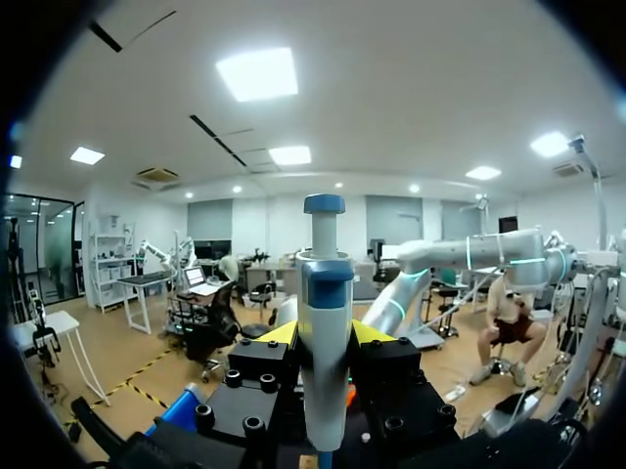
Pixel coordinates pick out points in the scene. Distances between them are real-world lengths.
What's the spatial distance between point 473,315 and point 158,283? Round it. 6.70 metres.
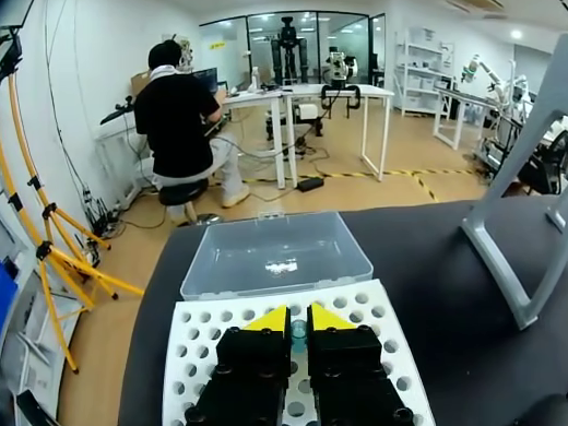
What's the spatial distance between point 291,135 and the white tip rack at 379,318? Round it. 1.55 metres.
